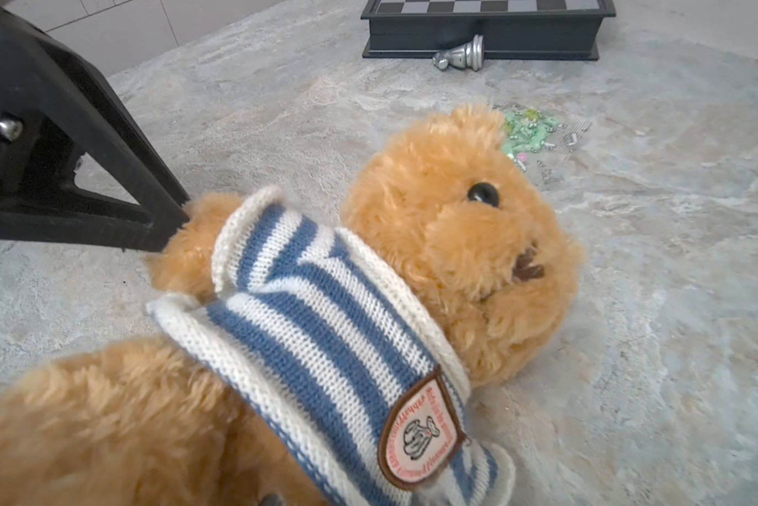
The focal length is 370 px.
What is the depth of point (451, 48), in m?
0.413
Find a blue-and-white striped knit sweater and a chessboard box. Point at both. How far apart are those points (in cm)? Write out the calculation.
Blue-and-white striped knit sweater: at (320, 335), depth ≈ 11.6 cm
Chessboard box: at (523, 35), depth ≈ 38.8 cm
Offset across the image ≈ 33.1 cm
Depth offset = 38.8 − 11.6 = 27.2 cm
Distance = √(offset across the image² + depth offset²) = √(33.1² + 27.2²) = 42.8 cm
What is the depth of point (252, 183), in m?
0.334
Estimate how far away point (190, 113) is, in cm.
41.1
